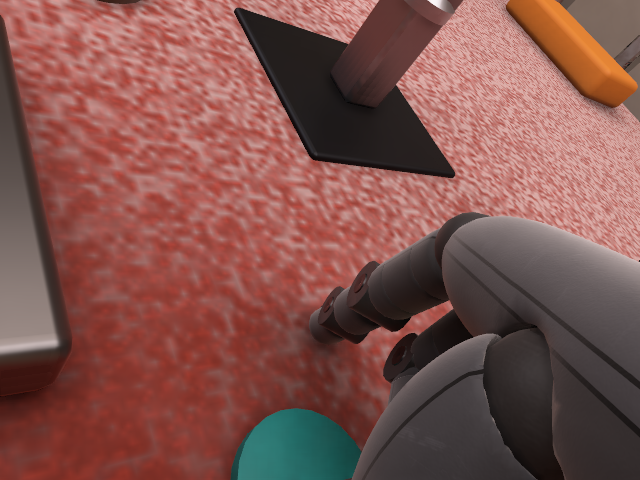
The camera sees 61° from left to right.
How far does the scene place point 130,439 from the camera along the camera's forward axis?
151 millimetres

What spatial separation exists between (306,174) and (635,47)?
164.3 centimetres

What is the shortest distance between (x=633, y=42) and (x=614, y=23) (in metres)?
0.726

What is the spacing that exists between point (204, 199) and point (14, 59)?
0.092 m

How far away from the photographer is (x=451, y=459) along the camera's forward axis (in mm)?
82

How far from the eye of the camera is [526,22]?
860 millimetres

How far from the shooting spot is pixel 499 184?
16.29 inches

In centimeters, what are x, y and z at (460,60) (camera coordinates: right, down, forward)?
(14.5, -18.6, 56.4)

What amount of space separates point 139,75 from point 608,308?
23.3 centimetres

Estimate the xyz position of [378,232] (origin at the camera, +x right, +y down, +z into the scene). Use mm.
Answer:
(30, -4, 282)

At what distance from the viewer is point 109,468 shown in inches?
5.63

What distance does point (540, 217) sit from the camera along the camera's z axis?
1.373 feet

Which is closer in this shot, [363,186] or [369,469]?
[369,469]

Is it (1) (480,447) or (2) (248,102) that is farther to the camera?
(2) (248,102)

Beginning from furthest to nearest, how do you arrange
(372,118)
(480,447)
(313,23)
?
(313,23)
(372,118)
(480,447)

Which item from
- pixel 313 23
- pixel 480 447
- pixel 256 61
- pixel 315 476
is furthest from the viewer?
pixel 313 23

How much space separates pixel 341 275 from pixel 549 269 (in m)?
0.156

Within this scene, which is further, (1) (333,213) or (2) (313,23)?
(2) (313,23)

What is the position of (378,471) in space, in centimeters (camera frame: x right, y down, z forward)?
(1.0, 3.9, 9.2)

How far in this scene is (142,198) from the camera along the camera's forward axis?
8.16 inches

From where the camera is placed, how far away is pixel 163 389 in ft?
0.541

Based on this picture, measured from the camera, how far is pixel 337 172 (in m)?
0.296

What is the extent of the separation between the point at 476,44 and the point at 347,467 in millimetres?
587
